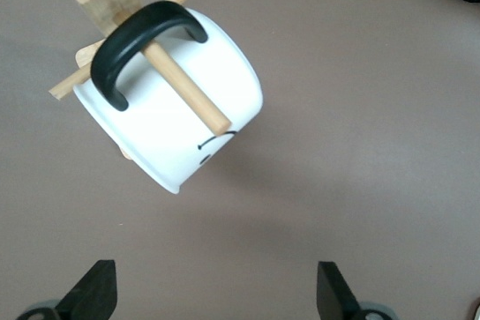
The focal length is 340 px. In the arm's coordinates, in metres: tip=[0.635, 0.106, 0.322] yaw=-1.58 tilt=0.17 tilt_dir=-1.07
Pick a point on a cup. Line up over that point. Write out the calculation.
Cup: at (173, 107)
Spot straight below the gripper: (198, 193)
Error right in the image: about -0.020 m
Error up in the image: about 0.088 m
Image right, in the arm's axes = (cos(yaw), sin(yaw)) = (cos(-1.58), sin(-1.58)) = (-0.009, -1.000)
Image up, in the arm's axes = (-sin(yaw), cos(yaw)) = (1.000, -0.009)
Move = error right * image right + error up * image up = -0.020 * (-0.009, -1.000) + 0.088 * (1.000, -0.009) = (0.088, 0.019) m
New position = tip + move = (0.635, 0.106) + (0.088, 0.019) = (0.723, 0.125) m
Length of the move = sqrt(0.088^2 + 0.019^2) = 0.090 m
Already lined up (within 0.02 m)? 0.090 >= 0.02, so no
